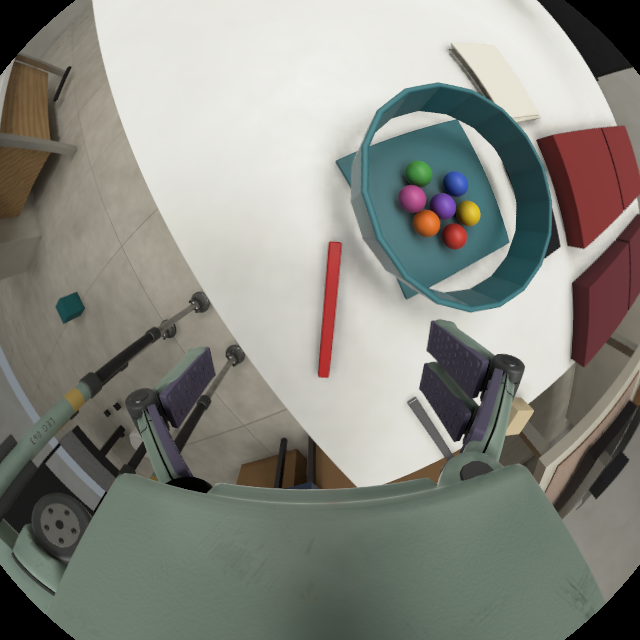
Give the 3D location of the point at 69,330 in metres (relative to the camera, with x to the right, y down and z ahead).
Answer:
(-1.775, 0.074, 1.060)

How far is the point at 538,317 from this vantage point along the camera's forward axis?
0.25 m

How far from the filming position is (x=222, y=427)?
1.28m

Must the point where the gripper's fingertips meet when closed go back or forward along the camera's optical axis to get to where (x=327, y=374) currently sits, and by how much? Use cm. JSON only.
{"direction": "forward", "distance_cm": 12.3}

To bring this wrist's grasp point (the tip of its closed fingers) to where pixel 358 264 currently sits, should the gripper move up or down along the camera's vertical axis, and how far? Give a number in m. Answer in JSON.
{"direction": "up", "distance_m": 0.075}

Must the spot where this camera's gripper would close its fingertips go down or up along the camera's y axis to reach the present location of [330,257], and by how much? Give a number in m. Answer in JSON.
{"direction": "up", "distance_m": 0.078}

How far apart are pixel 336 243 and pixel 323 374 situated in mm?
133

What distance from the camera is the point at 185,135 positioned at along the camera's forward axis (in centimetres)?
17.5

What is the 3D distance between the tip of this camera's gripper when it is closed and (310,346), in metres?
0.13

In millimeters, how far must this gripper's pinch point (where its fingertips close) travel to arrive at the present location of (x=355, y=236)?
139

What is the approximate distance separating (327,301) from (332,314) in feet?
0.04

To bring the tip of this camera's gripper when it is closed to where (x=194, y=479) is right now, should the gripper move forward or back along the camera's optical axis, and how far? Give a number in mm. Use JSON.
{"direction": "back", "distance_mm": 85}

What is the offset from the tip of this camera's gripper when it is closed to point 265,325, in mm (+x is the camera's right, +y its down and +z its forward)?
(-56, -16, 117)

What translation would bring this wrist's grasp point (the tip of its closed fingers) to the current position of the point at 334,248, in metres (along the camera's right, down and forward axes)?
(0.013, -0.086, 0.081)

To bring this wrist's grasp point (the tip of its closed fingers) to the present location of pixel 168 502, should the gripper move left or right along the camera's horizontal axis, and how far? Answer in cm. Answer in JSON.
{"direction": "left", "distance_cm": 2.5}

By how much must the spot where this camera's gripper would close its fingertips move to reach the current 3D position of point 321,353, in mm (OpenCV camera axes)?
(2, 12, 115)

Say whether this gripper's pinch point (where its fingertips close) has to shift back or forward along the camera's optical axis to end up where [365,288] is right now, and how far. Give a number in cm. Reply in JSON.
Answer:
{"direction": "forward", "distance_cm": 10.6}

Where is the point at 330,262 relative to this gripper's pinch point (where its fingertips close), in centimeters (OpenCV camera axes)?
(1.0, -7.4, 8.5)

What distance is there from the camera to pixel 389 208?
0.669 feet
